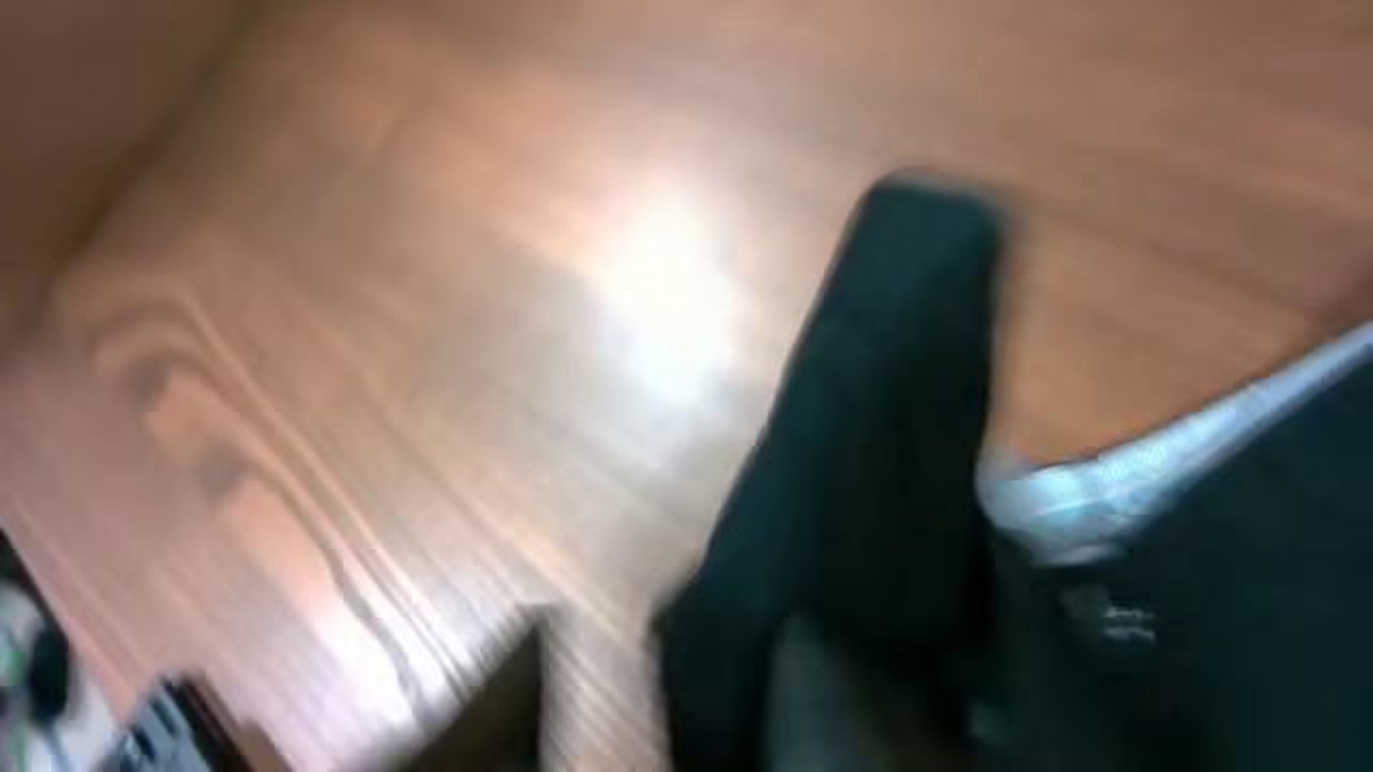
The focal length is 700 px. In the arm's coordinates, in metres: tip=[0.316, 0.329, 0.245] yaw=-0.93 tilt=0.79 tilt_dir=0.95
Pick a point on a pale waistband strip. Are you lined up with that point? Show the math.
Pale waistband strip: at (1116, 483)
Going straight down, the gripper lands at: (841, 622)
Offset right in the image ≈ 0.122 m
Offset up in the image ≈ 0.058 m
Image right, in the arm's axes = (cos(yaw), sin(yaw)) = (cos(-0.93), sin(-0.93)) = (0.598, -0.802)
Image up, in the arm's axes = (-sin(yaw), cos(yaw)) = (0.802, 0.598)
Move = offset right × image right + offset up × image up = 0.122 × (0.598, -0.802) + 0.058 × (0.802, 0.598) = (0.119, -0.063) m
New position = tip + move = (0.316, 0.329) + (0.119, -0.063) = (0.435, 0.266) m
Distance to move = √(0.119² + (-0.063)²) = 0.135 m
Lined up (within 0.02 m)? 0.135 ≥ 0.02, so no
